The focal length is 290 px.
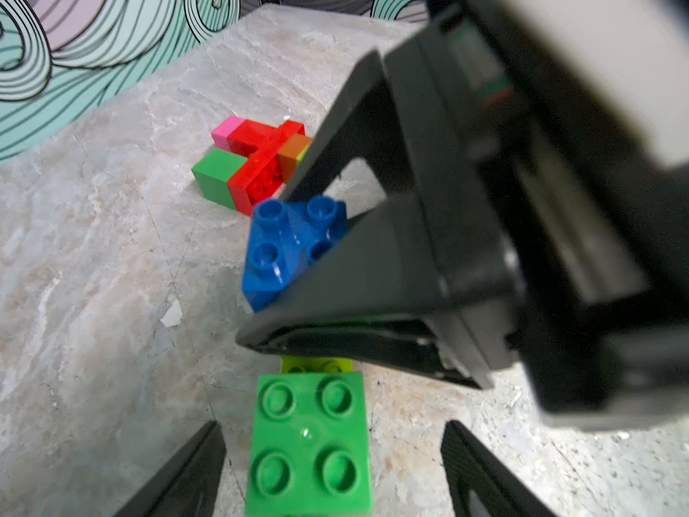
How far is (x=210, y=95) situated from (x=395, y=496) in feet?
1.454

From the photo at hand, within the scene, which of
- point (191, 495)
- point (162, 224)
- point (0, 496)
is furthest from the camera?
point (162, 224)

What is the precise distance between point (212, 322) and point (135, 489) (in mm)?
92

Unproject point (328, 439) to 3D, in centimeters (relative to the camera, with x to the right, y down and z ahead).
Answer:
(-0.5, 5.1, 8.7)

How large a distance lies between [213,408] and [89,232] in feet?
0.661

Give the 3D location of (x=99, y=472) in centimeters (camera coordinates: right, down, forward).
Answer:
(-13.6, 11.1, 15.2)

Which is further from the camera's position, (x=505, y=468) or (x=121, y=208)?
(x=121, y=208)

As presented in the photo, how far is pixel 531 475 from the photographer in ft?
0.497

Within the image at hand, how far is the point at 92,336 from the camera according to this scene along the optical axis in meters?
0.196

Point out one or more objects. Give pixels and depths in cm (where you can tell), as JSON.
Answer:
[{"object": "lime brick", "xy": [318, 365]}, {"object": "green lego brick", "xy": [309, 443], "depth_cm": 8.6}]

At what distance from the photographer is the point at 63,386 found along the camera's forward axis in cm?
17.7

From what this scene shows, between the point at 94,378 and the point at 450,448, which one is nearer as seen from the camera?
the point at 450,448

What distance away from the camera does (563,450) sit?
158 millimetres

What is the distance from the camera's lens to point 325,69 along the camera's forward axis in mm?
412

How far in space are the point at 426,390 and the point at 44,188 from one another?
1.315 ft

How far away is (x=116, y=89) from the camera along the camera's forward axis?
1.342 feet

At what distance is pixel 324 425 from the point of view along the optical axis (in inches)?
3.47

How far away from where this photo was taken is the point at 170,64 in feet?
1.438
